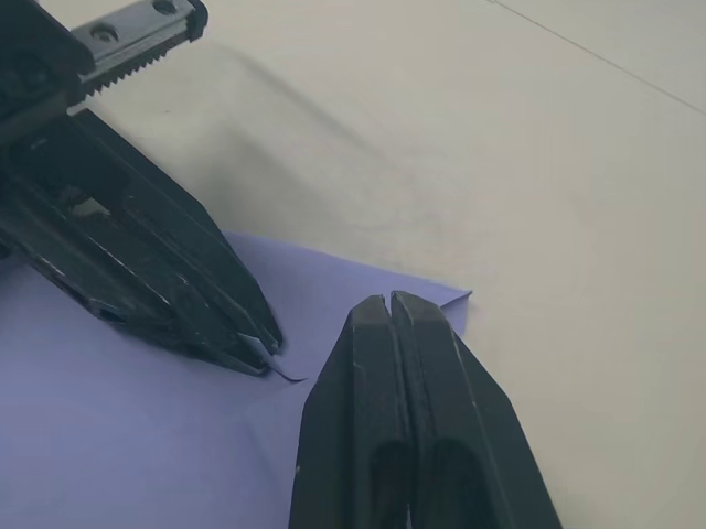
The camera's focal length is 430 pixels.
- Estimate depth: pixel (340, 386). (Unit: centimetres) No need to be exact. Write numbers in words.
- Seven centimetres.
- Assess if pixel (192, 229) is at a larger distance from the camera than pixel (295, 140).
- No.
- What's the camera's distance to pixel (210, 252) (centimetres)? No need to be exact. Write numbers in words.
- Ten centimetres.
